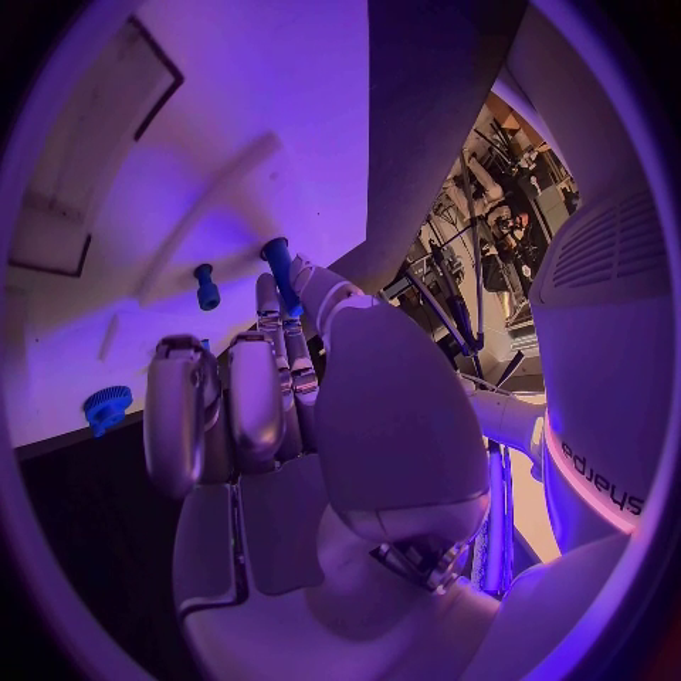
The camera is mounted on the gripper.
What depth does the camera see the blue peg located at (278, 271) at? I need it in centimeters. ~12.0cm.
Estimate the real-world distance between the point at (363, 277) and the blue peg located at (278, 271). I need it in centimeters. ~27.9cm.
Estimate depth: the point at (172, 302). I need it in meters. ~0.101m.
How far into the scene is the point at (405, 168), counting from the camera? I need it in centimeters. ~13.8cm.
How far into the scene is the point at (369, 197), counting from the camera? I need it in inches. ~6.0in.
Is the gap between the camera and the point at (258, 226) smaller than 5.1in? Yes.
